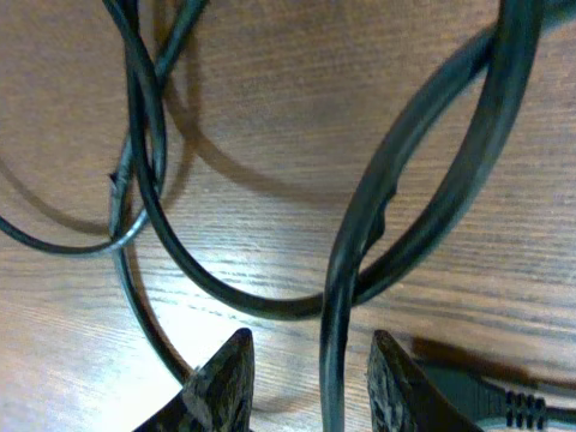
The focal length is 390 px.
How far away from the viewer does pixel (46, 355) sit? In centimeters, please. 27.1cm
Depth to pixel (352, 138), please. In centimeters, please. 12.1cm
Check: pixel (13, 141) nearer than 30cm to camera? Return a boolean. true
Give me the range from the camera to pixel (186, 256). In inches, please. 5.8in
